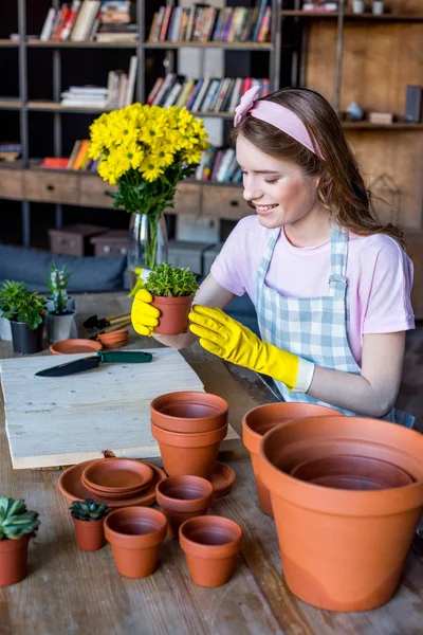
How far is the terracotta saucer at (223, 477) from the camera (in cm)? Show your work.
Endpoints: (219, 461), (219, 497)
True size ≈ 5.2 cm
Apparent size = 497 − 461 = 36 px
Focal length ≈ 830 px
Distance from the camera = focal length × true size / apparent size = 830 × 5.2 / 36 = 119.9 cm
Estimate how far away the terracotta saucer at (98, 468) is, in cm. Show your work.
Endpoints: (59, 479), (156, 485)
True size ≈ 13.8 cm
Apparent size = √((156 − 59)² + (485 − 479)²) = 97 px
Distance from the camera = focal length × true size / apparent size = 830 × 13.8 / 97 = 118.1 cm
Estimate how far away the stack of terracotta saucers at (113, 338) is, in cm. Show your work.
Endpoints: (97, 341), (129, 334)
True size ≈ 7.4 cm
Apparent size = √((129 − 97)² + (341 − 334)²) = 33 px
Distance from the camera = focal length × true size / apparent size = 830 × 7.4 / 33 = 186.1 cm
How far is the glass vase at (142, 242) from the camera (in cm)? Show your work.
Endpoints: (134, 213), (134, 273)
True size ≈ 16.0 cm
Apparent size = 273 − 213 = 60 px
Distance from the camera = focal length × true size / apparent size = 830 × 16.0 / 60 = 221.3 cm
